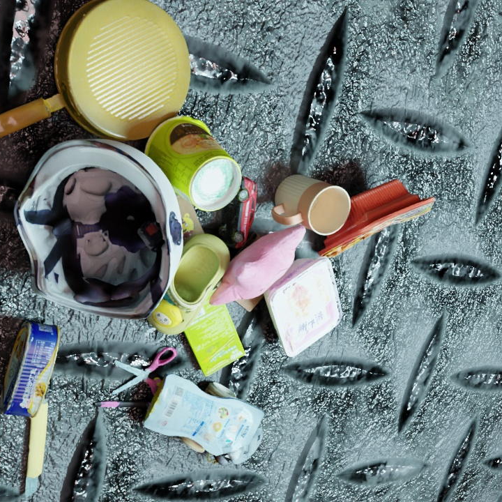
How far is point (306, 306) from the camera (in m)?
1.12
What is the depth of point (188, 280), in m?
0.96
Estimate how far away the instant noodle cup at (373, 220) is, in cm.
112.9
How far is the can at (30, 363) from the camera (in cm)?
95.7
